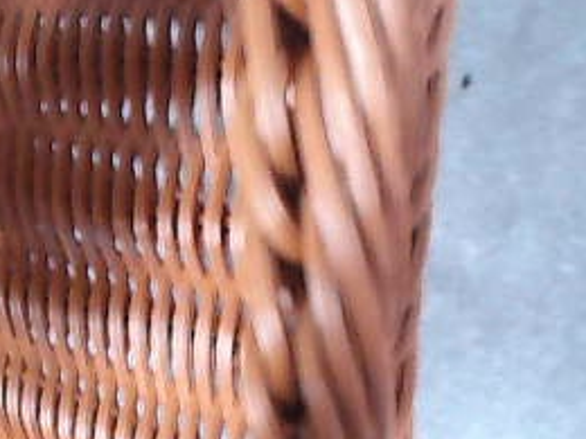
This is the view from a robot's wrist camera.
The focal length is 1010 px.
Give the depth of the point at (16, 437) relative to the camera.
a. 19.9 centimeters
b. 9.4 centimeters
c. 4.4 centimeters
a. 19.9 centimeters
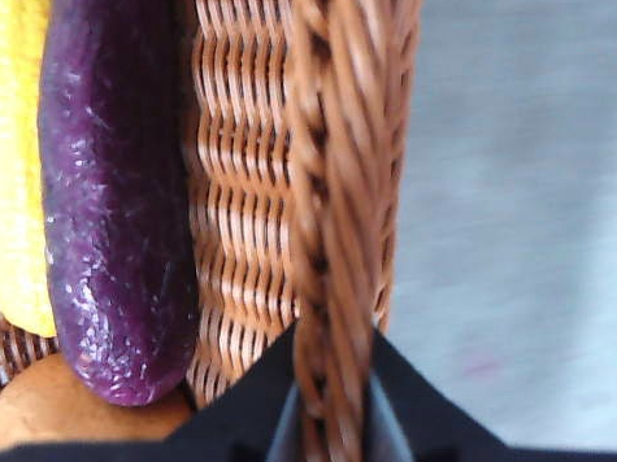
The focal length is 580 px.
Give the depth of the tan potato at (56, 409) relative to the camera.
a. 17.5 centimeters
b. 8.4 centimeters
a. 17.5 centimeters
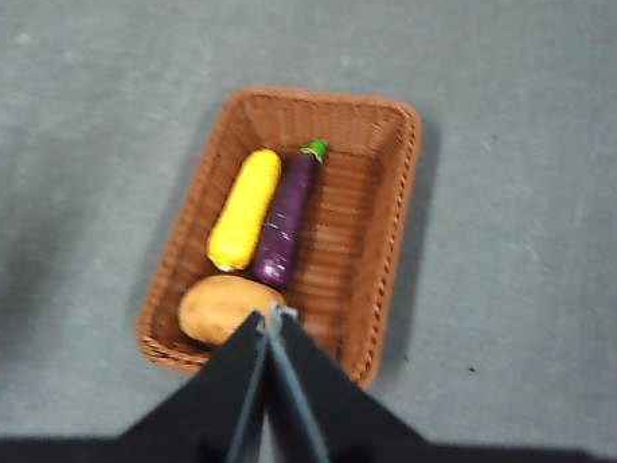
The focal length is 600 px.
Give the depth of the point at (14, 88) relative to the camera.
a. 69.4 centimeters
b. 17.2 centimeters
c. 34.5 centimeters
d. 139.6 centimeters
a. 69.4 centimeters
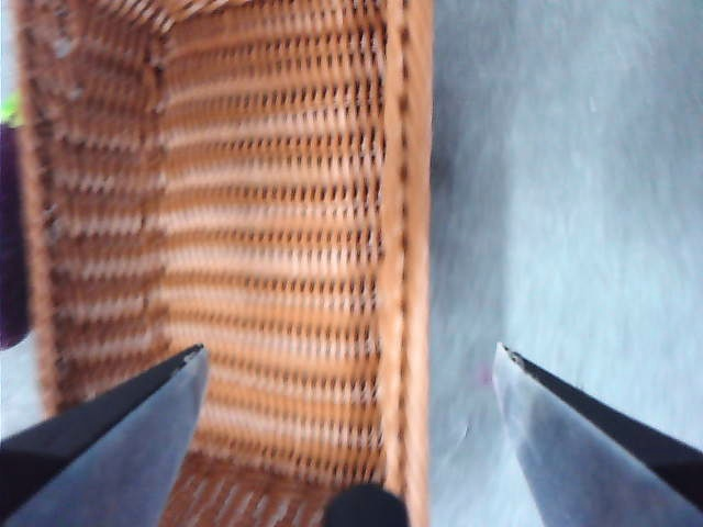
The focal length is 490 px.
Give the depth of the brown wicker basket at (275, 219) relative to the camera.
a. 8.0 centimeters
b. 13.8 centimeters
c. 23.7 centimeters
c. 23.7 centimeters
